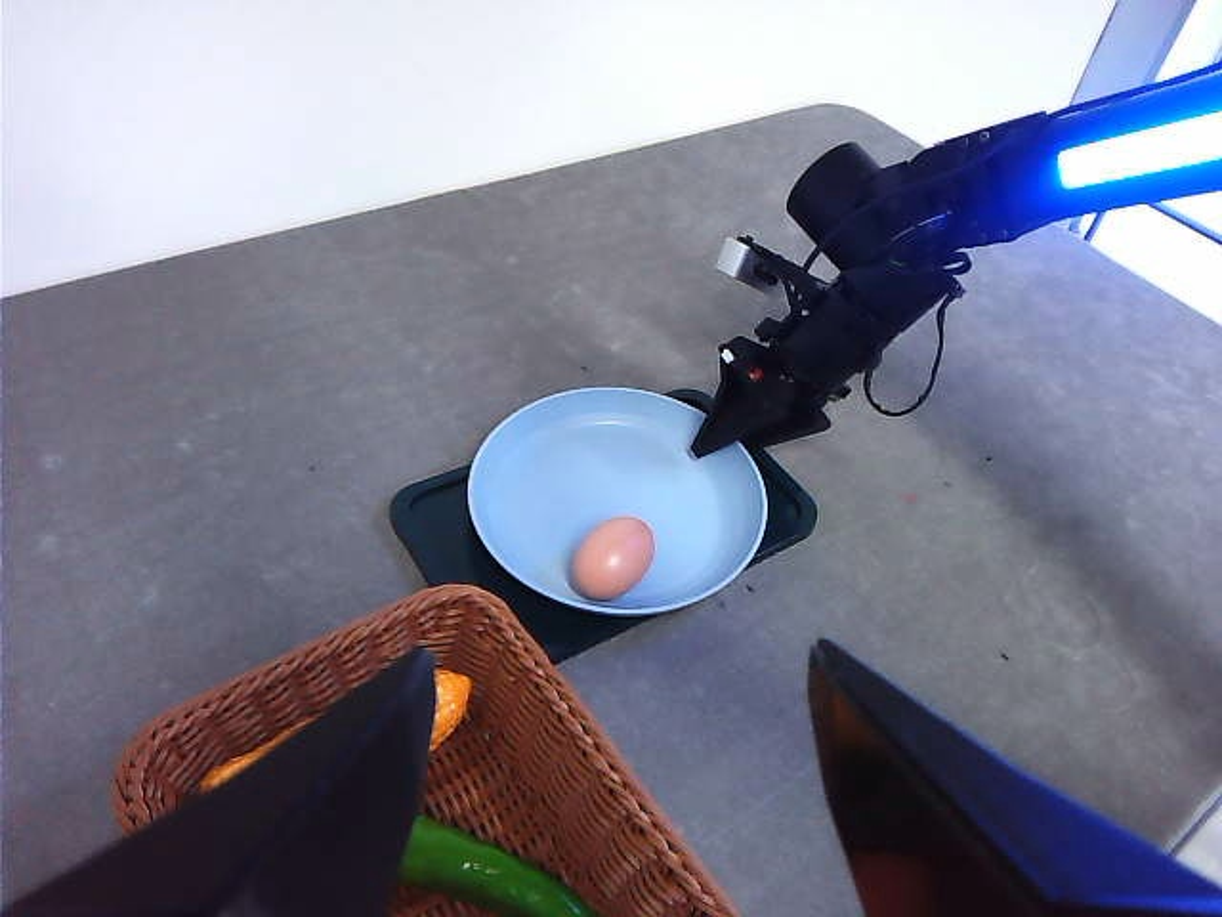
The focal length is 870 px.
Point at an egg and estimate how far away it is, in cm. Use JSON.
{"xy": [613, 558], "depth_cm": 54.6}
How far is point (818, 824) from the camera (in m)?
0.477
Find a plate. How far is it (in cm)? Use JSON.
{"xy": [587, 457], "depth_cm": 64.3}
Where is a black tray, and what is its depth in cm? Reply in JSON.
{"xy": [430, 520], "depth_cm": 58.7}
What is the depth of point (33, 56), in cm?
60.8
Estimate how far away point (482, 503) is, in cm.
58.0
